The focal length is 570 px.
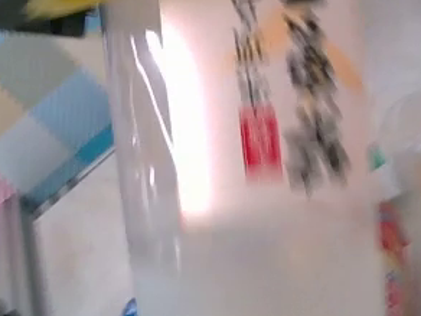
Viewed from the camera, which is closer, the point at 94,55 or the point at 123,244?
the point at 123,244

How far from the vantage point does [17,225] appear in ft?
2.260

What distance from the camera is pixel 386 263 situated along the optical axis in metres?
0.319

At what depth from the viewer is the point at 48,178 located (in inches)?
29.99

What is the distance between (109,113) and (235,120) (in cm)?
65.3

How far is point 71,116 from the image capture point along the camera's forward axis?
0.730 m

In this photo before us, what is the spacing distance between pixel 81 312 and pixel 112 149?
215 mm

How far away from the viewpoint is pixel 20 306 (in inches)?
22.70

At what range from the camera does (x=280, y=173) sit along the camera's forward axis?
0.370 ft

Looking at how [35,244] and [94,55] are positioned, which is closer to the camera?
[35,244]

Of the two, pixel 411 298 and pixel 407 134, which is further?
pixel 407 134

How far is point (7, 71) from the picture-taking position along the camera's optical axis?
67.2 centimetres

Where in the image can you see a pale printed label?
[248,192]

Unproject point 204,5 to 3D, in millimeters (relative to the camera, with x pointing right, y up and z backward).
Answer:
(-1, 30, -108)

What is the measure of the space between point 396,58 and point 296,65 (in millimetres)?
417

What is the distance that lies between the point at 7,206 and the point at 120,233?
0.242 m

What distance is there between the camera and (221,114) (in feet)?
0.365

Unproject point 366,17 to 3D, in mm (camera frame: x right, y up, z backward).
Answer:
(156, 139, -555)
